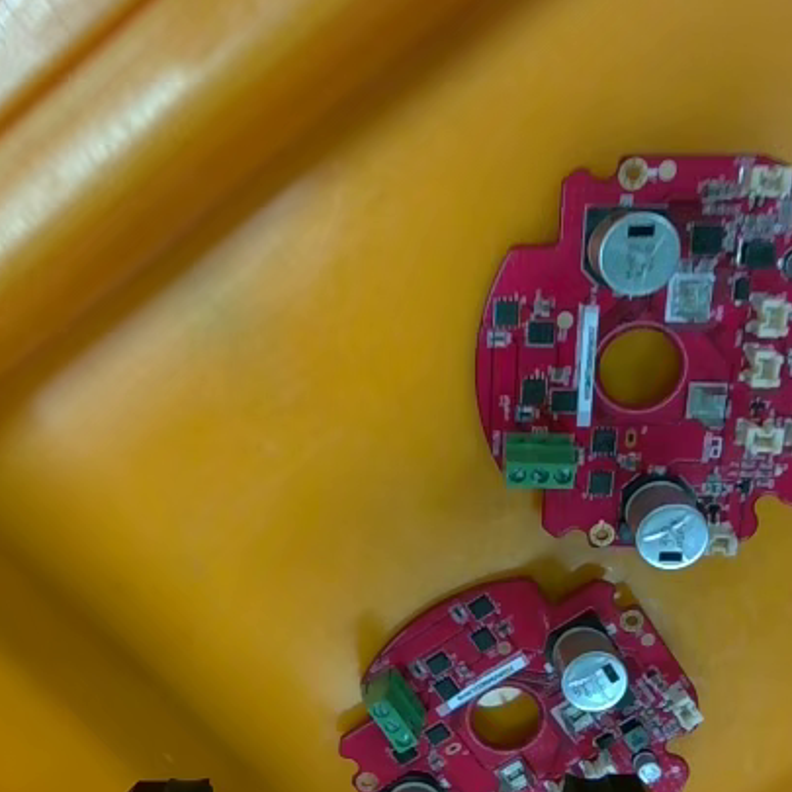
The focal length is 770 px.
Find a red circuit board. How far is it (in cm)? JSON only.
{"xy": [521, 624], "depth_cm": 20.0}
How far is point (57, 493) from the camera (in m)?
0.184
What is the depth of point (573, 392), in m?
0.178
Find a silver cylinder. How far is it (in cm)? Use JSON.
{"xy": [665, 525], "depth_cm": 17.0}
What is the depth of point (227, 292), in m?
0.171
